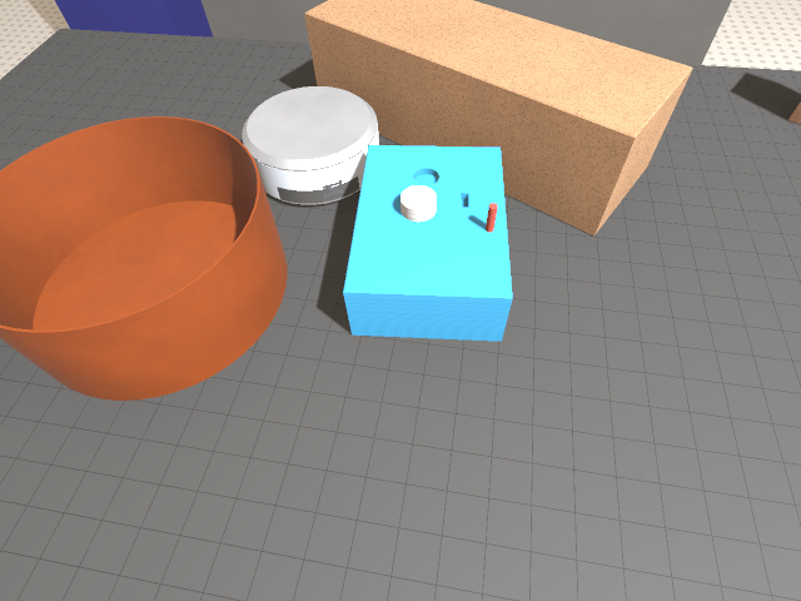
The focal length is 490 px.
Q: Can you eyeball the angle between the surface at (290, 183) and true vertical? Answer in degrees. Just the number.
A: 0
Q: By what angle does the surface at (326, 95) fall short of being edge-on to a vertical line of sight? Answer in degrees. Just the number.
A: 90
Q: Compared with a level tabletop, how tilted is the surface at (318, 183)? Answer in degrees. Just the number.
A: 90
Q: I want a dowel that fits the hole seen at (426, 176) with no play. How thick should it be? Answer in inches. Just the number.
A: 0.6
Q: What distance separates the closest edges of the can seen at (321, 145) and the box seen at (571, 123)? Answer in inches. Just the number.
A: 0.3
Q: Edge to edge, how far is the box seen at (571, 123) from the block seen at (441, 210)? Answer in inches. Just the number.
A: 0.2
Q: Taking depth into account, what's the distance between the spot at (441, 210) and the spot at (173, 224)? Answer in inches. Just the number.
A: 6.6
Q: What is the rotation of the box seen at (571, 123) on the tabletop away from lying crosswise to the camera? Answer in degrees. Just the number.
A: 39
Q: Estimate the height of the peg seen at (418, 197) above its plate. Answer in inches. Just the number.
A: 0.3
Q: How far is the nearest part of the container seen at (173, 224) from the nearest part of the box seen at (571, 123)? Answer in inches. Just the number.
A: 4.3
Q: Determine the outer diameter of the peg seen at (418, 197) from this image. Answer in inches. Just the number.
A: 0.7
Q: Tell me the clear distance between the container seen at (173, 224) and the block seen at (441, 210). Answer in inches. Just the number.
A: 1.6
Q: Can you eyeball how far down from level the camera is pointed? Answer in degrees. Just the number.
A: 54
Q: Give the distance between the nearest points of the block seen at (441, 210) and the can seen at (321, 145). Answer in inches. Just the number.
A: 0.2
